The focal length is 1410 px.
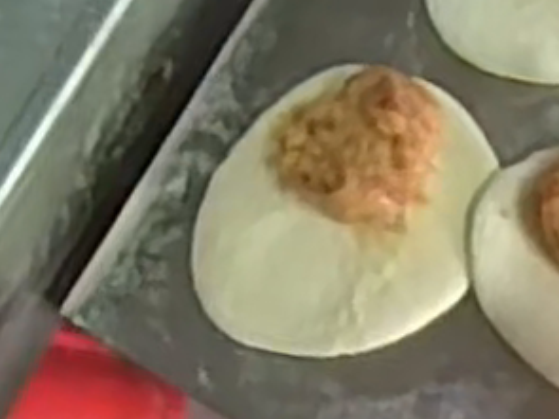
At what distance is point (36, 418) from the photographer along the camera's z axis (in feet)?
3.35

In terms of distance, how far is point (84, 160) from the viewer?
451mm

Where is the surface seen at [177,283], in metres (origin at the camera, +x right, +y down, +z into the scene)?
(-0.031, 0.023, 0.446)

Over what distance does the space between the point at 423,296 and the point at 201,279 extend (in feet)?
0.23

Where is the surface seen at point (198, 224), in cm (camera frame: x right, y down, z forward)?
(-2.5, 0.5, 44.7)

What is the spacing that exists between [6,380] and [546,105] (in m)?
0.20

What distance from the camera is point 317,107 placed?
0.44 metres

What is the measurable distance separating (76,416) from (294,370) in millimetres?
651

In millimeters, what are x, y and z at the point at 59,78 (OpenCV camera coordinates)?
(-63, -38, 418)

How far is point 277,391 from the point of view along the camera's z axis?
1.445ft

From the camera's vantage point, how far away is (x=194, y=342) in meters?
0.44

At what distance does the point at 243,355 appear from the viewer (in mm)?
442

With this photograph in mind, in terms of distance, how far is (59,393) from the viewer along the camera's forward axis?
3.397 ft

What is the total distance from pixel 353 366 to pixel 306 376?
0.01 m

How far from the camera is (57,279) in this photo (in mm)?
472

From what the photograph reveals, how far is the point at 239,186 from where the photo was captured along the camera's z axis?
44.4cm

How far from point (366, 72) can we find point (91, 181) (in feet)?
0.31

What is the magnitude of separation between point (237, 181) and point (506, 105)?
0.09m
